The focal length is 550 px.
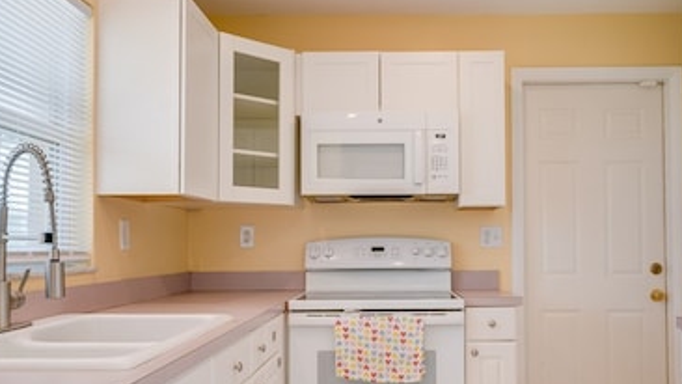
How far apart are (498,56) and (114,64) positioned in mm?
1667

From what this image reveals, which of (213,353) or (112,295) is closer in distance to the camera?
(213,353)

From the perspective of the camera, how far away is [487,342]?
2.27 meters

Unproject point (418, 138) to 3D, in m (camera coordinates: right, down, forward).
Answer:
(0.37, -0.24, 2.56)

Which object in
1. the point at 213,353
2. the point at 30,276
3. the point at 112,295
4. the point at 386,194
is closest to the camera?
the point at 213,353

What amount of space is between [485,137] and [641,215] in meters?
1.04

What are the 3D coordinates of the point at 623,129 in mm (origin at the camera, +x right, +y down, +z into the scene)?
(1553, -340, 2930)

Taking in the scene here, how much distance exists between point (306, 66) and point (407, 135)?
60 cm

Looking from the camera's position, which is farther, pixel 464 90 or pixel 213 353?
pixel 464 90

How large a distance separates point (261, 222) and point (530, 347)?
5.28 ft

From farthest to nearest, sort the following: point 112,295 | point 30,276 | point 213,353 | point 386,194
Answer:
point 386,194
point 112,295
point 30,276
point 213,353

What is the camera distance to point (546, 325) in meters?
2.86

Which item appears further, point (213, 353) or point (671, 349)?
point (671, 349)

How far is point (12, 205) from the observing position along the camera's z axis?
172 cm

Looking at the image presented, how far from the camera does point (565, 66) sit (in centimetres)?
295

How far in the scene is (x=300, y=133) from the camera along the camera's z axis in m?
2.67

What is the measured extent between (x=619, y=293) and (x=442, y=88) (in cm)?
147

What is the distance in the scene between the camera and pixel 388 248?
278 centimetres

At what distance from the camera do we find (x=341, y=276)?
282cm

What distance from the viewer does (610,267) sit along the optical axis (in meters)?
2.85

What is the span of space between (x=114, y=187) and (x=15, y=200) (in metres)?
0.39

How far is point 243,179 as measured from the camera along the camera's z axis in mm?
2540

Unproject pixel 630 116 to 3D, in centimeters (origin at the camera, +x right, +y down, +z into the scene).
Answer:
(159, -41, 293)
